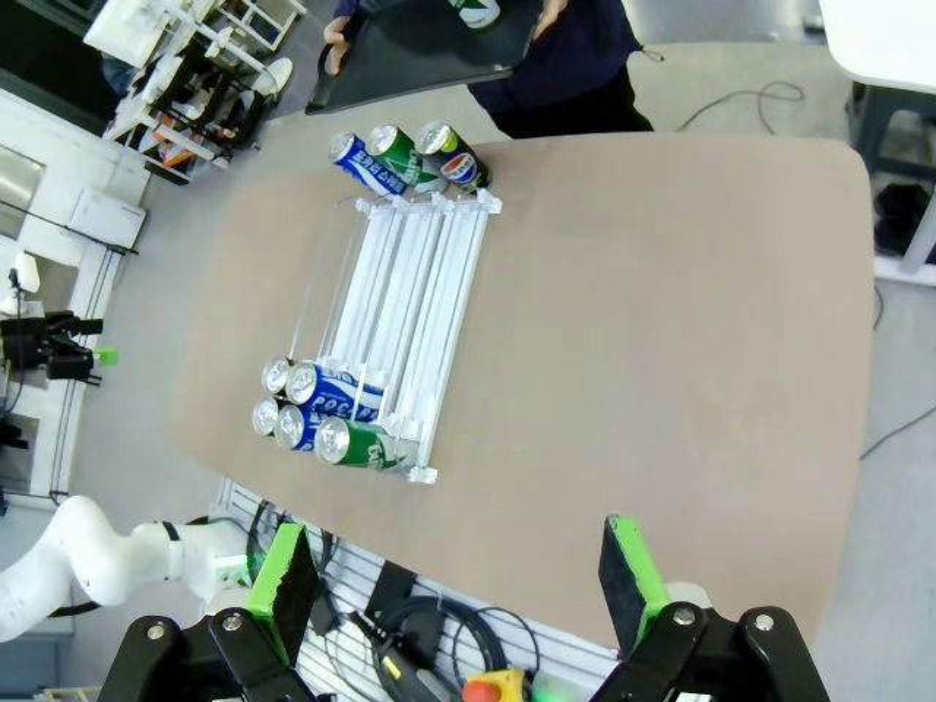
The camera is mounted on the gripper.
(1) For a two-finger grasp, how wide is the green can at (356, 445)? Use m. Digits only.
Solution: 0.047
